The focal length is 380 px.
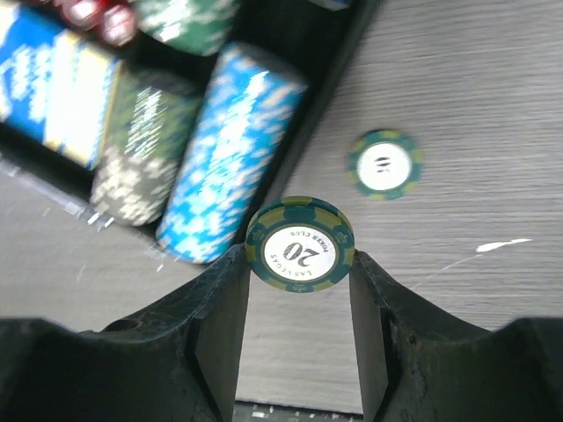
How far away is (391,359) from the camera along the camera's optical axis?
0.243 feet

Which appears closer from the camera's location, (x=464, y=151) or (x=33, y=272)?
(x=464, y=151)

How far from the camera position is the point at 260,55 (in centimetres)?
17.0

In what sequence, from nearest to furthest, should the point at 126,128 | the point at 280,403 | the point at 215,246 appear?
the point at 126,128
the point at 215,246
the point at 280,403

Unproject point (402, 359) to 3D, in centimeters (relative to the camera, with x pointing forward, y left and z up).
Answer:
(6.6, -2.2, -2.7)

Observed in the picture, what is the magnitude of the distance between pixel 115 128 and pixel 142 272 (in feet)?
0.441

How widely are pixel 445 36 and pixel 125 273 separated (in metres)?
0.266

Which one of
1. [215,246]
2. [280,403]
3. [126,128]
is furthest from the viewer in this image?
[280,403]

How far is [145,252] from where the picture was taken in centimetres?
28.3

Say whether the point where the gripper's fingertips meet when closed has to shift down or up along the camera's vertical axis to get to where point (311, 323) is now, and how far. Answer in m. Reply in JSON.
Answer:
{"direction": "down", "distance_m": 0.063}

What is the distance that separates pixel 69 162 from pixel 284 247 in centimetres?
16.3

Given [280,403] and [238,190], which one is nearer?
[238,190]

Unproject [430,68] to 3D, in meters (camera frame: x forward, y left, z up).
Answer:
(0.182, -0.073, 0.070)

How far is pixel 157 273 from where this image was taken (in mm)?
288

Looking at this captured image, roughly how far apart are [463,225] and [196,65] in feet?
0.547

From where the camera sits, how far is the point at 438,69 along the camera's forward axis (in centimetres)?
18.1

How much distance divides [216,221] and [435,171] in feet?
0.393

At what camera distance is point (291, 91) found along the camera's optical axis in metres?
0.167

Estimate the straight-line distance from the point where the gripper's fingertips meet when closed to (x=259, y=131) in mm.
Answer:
61

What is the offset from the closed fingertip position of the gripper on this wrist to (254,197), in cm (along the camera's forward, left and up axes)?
(5.1, 2.1, 2.4)

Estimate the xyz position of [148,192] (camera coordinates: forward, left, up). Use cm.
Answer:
(20.8, 7.1, 1.0)

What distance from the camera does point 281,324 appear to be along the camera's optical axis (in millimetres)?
276

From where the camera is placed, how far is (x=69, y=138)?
0.223 metres

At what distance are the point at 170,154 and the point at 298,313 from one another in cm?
14.0

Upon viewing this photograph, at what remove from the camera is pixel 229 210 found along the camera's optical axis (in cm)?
19.7

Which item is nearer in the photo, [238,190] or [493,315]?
[238,190]

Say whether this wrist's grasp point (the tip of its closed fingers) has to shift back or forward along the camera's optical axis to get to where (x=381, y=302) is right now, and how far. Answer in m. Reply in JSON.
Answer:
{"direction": "back", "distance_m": 0.062}
